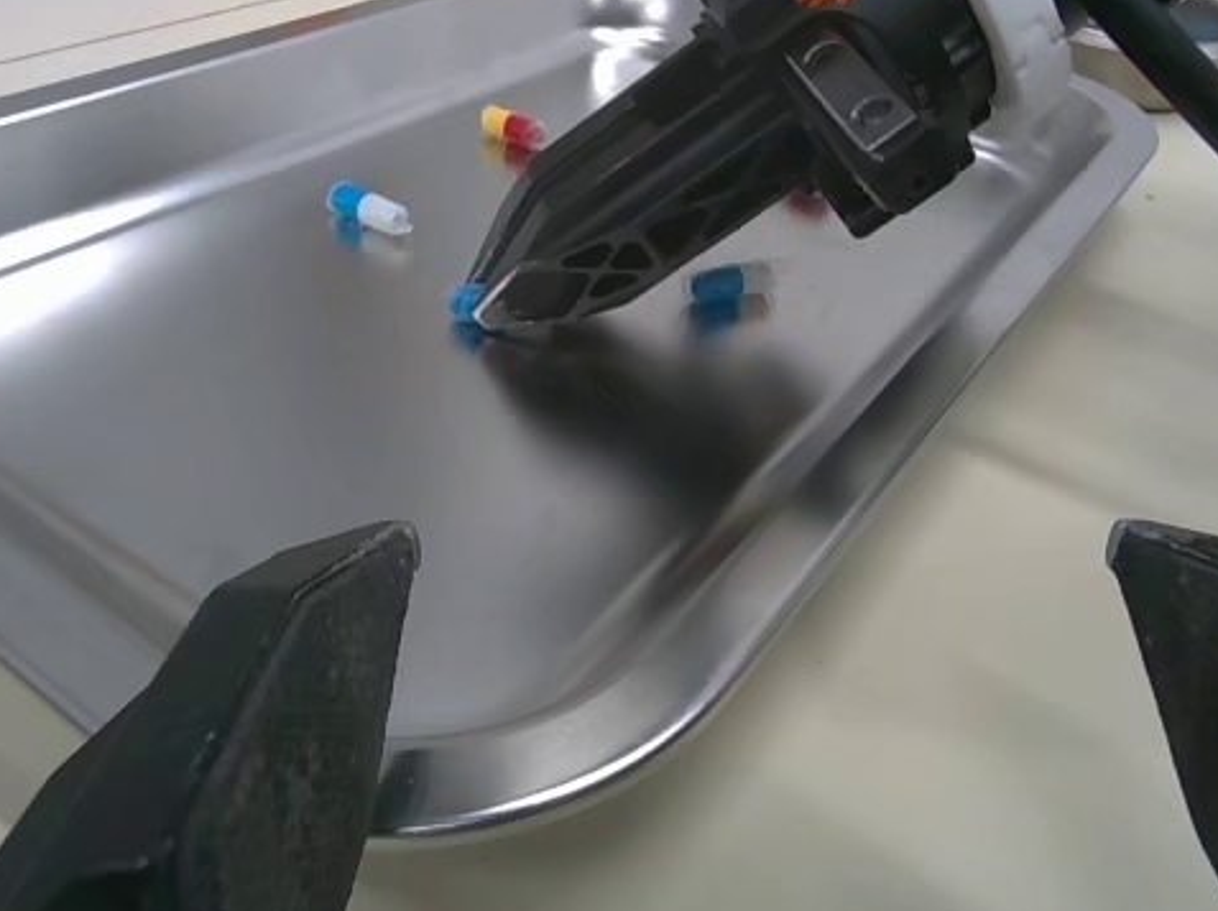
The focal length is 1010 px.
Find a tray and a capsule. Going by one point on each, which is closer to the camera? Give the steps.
Tray: at (108, 458), depth ≈ 16.7 cm
Capsule: at (353, 200), depth ≈ 23.5 cm
Compare the depths: 16.7 < 23.5
Closer: tray
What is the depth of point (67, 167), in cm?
22.1
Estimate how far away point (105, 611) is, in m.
0.114
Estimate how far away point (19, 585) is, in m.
0.116
